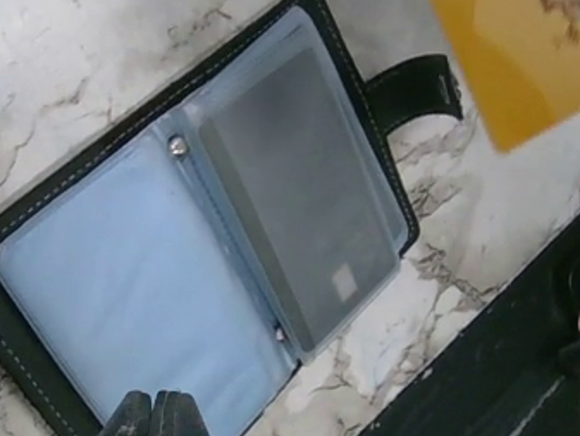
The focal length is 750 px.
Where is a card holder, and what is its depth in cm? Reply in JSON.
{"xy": [176, 269], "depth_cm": 21.8}
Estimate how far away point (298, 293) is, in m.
0.24
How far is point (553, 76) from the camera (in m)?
0.17
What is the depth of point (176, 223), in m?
0.22
